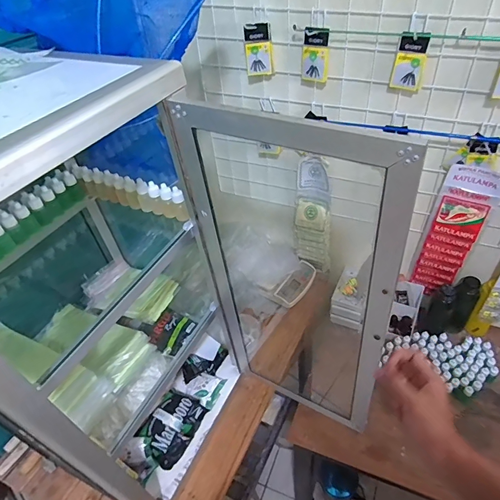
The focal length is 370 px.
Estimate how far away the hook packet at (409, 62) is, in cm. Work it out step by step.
Opposite edges: (418, 33), (403, 90)
Physical span ≈ 10.8 cm
Span in pixels = √((418 - 403)² + (90 - 33)²) = 59 px
Distance = focal length · physical span / span in pixels = 370 · 10.8 / 59 = 67.7 cm
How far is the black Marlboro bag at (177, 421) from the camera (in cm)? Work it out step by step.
Opposite edges: (199, 400), (153, 459)
Physical span ≈ 14.9 cm
Span in pixels = √((199 - 153)² + (459 - 400)²) = 75 px
Distance = focal length · physical span / span in pixels = 370 · 14.9 / 75 = 73.5 cm
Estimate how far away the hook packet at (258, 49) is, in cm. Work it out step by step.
Opposite edges: (256, 22), (261, 76)
Physical span ≈ 11.1 cm
Span in pixels = √((261 - 256)² + (76 - 22)²) = 54 px
Distance = focal length · physical span / span in pixels = 370 · 11.1 / 54 = 76.1 cm
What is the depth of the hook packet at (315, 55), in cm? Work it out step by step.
Opposite edges: (317, 27), (313, 82)
Physical span ≈ 10.8 cm
Span in pixels = √((317 - 313)² + (82 - 27)²) = 55 px
Distance = focal length · physical span / span in pixels = 370 · 10.8 / 55 = 72.7 cm
